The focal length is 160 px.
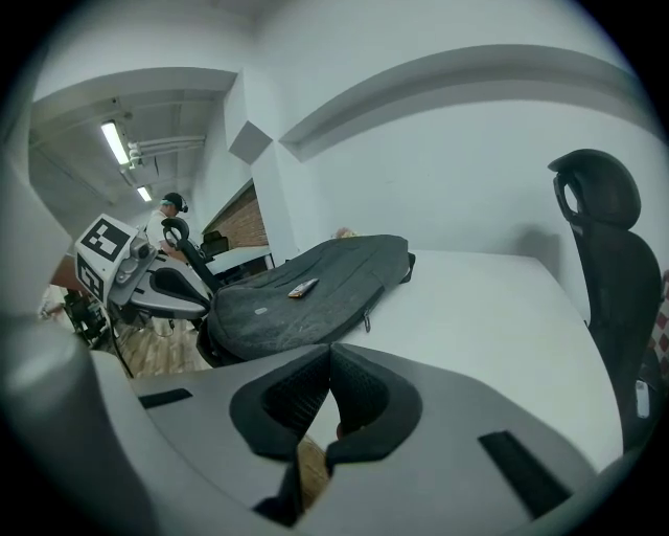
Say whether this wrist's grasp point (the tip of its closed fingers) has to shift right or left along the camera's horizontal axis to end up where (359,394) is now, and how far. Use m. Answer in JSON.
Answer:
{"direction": "right", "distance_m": 0.020}

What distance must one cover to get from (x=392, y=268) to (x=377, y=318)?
0.093 metres

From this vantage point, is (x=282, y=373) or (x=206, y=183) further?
(x=206, y=183)

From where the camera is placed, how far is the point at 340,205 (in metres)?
0.910

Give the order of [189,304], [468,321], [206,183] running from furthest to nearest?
[206,183] > [468,321] > [189,304]

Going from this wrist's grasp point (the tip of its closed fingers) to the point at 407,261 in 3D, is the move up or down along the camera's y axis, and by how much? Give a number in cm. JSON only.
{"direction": "up", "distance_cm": 6.1}

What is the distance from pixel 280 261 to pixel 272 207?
1.366 feet

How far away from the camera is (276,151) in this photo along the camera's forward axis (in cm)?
82.8

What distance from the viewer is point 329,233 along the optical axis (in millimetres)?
1046

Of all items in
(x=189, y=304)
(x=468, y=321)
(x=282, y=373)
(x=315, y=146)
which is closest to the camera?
(x=282, y=373)

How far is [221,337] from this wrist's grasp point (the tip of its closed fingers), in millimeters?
161

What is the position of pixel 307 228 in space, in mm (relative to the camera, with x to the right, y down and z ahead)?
(-172, -244, 1046)

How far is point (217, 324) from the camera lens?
199 mm

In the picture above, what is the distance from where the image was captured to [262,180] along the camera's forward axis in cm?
101.2

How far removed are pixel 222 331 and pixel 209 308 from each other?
0.119 feet

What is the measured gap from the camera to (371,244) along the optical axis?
0.375m

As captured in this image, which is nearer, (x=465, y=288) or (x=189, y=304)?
(x=189, y=304)

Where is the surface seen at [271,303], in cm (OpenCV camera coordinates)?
(-12.4, 7.6, 29.8)

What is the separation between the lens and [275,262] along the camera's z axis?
4.268 feet

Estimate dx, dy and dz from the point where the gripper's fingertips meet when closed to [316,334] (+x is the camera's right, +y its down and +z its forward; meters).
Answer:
(-0.013, 0.028, 0.068)

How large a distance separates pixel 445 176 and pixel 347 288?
0.651m

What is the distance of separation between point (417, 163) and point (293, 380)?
801 mm

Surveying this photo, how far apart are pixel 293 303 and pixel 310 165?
963mm

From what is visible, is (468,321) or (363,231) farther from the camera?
(363,231)

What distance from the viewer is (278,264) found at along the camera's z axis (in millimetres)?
1274

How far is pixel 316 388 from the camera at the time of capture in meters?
0.080

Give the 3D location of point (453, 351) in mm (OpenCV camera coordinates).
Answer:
(155, 112, 160)
